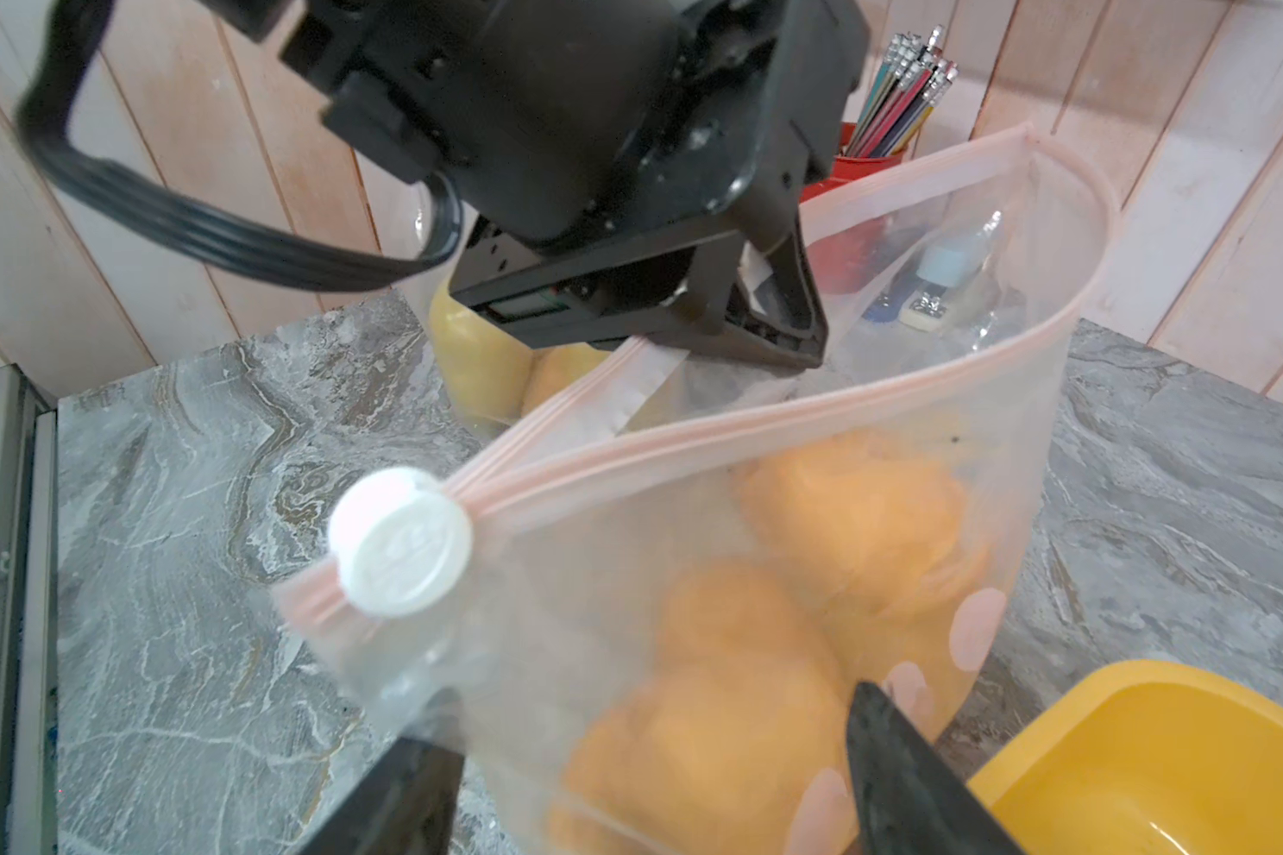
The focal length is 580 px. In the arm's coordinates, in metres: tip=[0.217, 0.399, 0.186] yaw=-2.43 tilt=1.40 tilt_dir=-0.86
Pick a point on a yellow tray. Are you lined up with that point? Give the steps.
Yellow tray: at (1173, 797)
Where the gripper would land if it went straight down: below the image
Gap right in the image ≈ 0.194 m
Gap up in the image ≈ 0.046 m
Image right, in the arm's axes = (cos(yaw), sin(yaw)) = (cos(-2.43), sin(-2.43)) = (-0.757, -0.653)
Image up, in the arm's axes = (-sin(yaw), cos(yaw)) = (0.653, -0.757)
Move = gap right · image right + gap up · image up = 0.194 · (-0.757, -0.653) + 0.046 · (0.653, -0.757) = (-0.117, -0.162) m
Target = tip + move = (0.217, 0.399) + (-0.117, -0.162) = (0.100, 0.237) m
Length of the move = √((-0.117)² + (-0.162)²) = 0.200 m
Lined up (within 0.02 m)? 0.200 ≥ 0.02, so no
